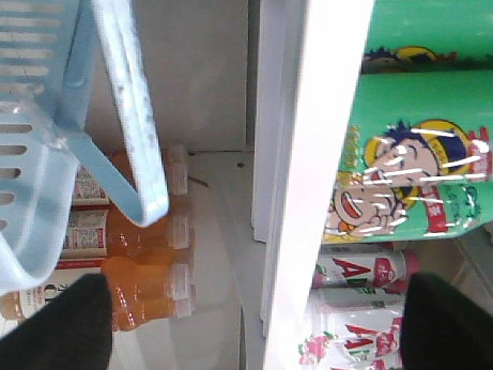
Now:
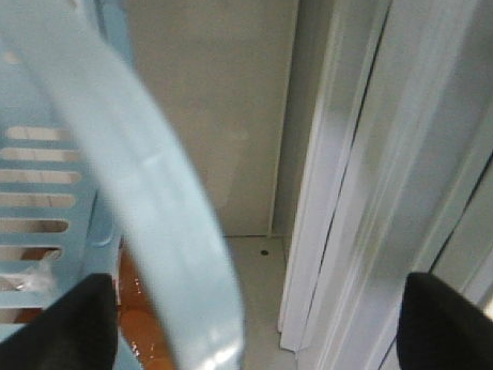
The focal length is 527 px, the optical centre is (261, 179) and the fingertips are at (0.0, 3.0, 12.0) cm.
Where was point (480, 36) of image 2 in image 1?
out of view
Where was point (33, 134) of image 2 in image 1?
[14, 7]
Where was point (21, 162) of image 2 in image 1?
[6, 26]
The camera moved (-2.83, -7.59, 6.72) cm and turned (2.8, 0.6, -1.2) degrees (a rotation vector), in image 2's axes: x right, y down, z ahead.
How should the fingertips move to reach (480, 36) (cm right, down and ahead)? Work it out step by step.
Match in image 1: out of view, so can't triangulate
Depth: about 12.8 cm
Right of the camera = (x - centre x) * depth / focal length = (480 - 261) * 12.8 / 527 = 5.3 cm
Down from the camera = (y - centre y) * depth / focal length = (36 - 179) * 12.8 / 527 = -3.5 cm
From the fingertips = (right, down, depth) - fingertips = (5.3, -3.5, 12.8) - (0.0, 3.0, 12.0) = (5.3, -6.5, 0.8) cm
If I closed now, would that point be between the fingertips? no
